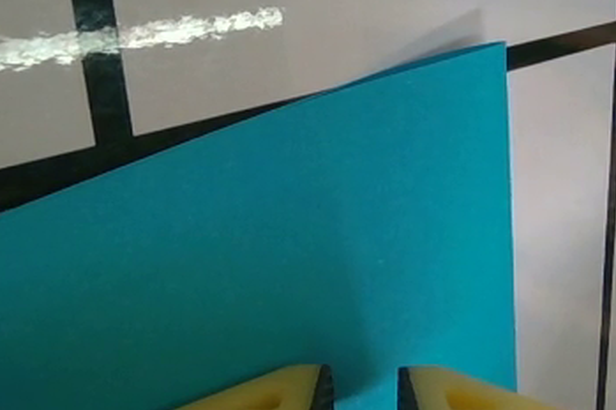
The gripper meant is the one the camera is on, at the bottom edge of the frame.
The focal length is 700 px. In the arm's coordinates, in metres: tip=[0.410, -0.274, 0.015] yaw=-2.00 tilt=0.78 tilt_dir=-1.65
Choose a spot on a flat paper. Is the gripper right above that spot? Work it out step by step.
Flat paper: at (237, 246)
Going straight down, the gripper lands at: (345, 384)
Offset right in the picture ≈ -0.017 m
Offset up in the picture ≈ 0.024 m
Picture right, in the arm's axes = (cos(yaw), sin(yaw)) = (cos(-2.00), sin(-2.00)) = (-0.416, -0.909)
Picture up, in the arm's axes = (-sin(yaw), cos(yaw)) = (0.909, -0.416)
Move = offset right × picture right + offset up × picture up = -0.017 × (-0.416, -0.909) + 0.024 × (0.909, -0.416) = (0.029, 0.005) m
Goal = tip + move = (0.410, -0.274) + (0.029, 0.005) = (0.439, -0.269) m
Distance to move = √(0.029² + 0.005²) = 0.029 m
Lined up (within 0.02 m)? 0.029 ≥ 0.02, so no
